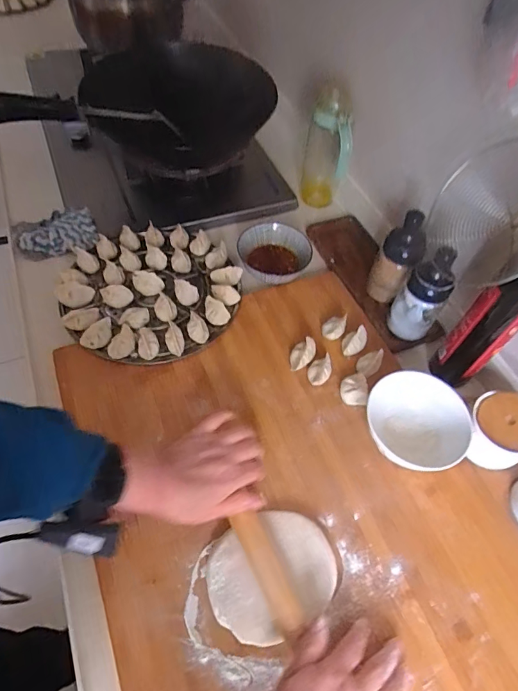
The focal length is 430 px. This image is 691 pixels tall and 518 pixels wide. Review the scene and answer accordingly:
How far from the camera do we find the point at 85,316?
23.61 inches

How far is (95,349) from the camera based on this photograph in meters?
0.585

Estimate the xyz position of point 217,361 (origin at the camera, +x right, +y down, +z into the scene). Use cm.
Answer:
(-5.7, 2.2, 58.9)

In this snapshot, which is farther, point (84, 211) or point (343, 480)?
point (84, 211)

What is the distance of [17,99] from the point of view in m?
0.620

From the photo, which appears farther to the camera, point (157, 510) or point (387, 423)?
point (387, 423)

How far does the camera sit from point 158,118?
2.535ft

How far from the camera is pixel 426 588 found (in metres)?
0.460

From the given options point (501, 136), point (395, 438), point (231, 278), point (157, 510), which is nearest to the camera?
point (157, 510)

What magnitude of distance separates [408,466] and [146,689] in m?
0.339

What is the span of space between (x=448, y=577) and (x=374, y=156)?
0.895 metres

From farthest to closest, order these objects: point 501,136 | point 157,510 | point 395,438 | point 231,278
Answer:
1. point 231,278
2. point 395,438
3. point 501,136
4. point 157,510

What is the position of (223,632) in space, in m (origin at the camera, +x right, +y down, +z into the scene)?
(-0.035, 0.283, 0.424)

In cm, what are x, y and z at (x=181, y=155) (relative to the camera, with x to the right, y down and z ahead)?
(-13.9, -34.3, 77.6)

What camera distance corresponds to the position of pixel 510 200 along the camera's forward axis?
0.473 metres

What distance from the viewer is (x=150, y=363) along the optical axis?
0.583 metres

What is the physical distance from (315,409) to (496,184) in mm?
333

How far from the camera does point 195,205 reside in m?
0.913

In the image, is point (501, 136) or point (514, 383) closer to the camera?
point (501, 136)

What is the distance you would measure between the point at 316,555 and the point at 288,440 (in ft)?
0.454

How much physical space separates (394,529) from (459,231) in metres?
0.362

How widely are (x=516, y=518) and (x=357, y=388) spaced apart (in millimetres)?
238

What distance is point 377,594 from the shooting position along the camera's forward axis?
17.83 inches
